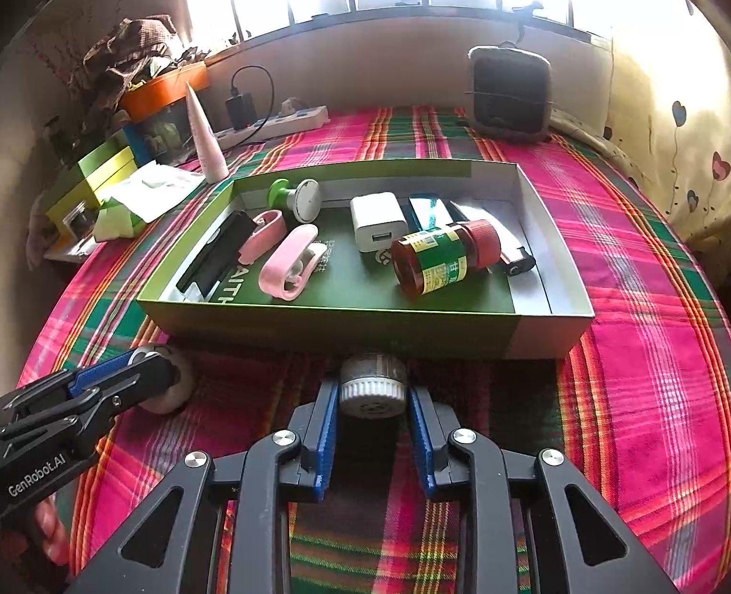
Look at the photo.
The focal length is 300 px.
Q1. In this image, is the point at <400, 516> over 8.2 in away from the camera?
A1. nope

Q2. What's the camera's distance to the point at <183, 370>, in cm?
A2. 13.3 cm

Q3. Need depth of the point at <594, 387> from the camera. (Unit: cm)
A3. 10.9 cm

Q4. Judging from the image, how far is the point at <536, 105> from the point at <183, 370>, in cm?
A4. 44.2 cm

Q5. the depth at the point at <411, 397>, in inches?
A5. 4.1 in

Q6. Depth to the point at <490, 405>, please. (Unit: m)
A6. 0.115 m

